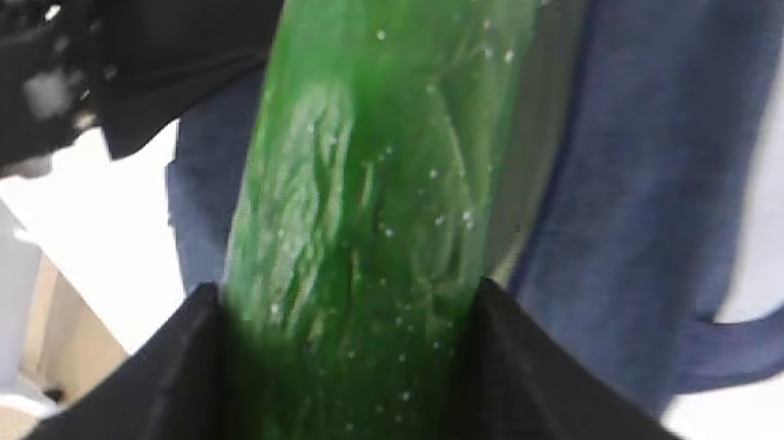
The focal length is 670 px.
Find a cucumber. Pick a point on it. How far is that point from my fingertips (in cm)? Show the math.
Where the fingertips would meet: at (340, 326), depth ≈ 12.1 cm
Cucumber: at (358, 248), depth ≈ 9.2 cm
Forward = object depth - fingertip depth = 9.2 - 12.1 = -2.9 cm
Right of the fingertips ≈ 0.3 cm
Down from the fingertips ≈ -1.7 cm
Total distance = √(forward² + right² + down²) = √((-2.9)² + 0.3² + (-1.7)²) = 3.4 cm
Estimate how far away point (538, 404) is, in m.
0.080
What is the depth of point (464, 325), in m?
0.100
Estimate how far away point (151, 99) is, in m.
0.183
